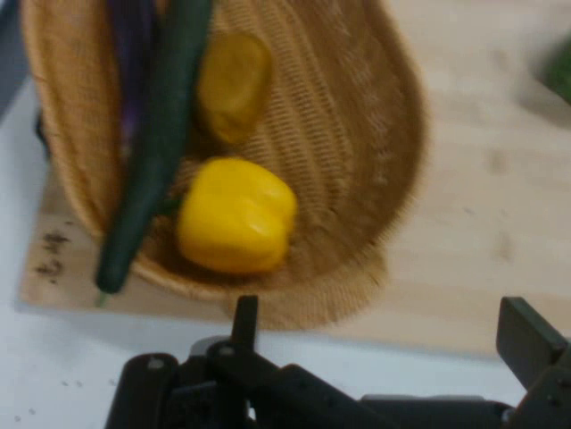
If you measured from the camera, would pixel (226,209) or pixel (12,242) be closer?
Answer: pixel (226,209)
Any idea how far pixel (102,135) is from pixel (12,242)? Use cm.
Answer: 11.3
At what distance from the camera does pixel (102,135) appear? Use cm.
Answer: 43.2
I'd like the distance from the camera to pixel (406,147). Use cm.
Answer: 39.2
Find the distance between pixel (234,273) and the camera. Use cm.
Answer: 38.6
